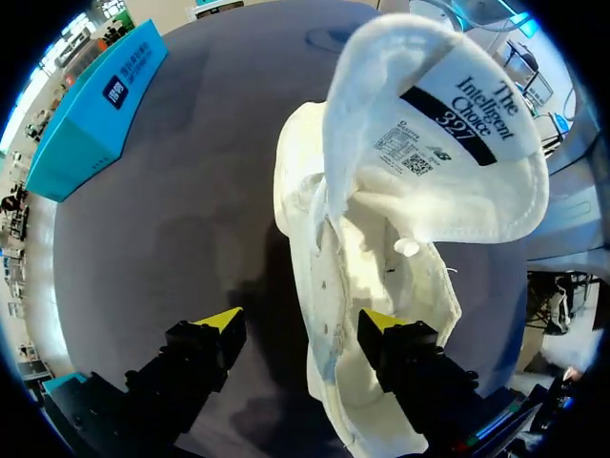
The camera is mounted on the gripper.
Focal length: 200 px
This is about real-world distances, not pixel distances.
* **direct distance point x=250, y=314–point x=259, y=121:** 21.0 centimeters
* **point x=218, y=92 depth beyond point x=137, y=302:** 5.0 centimeters
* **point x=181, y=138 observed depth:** 20.6 centimeters
